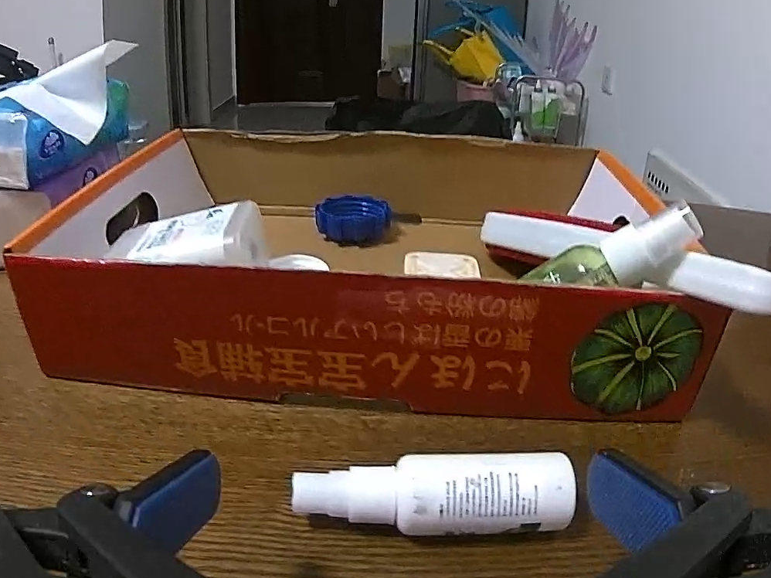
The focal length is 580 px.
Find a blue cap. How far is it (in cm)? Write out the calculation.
Position in the image: (346, 216)
Opposite edges: (315, 219), (391, 219)
Size in the image = 391 - 315 = 76 px
Physical size ≈ 5.2 cm
Distance from the camera = focal length × physical size / size in the image = 580 × 5.2 / 76 = 39.7 cm
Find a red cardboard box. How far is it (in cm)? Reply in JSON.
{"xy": [500, 345], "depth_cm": 22.7}
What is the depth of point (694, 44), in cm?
109.0
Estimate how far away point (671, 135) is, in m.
1.245
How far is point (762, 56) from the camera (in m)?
0.843
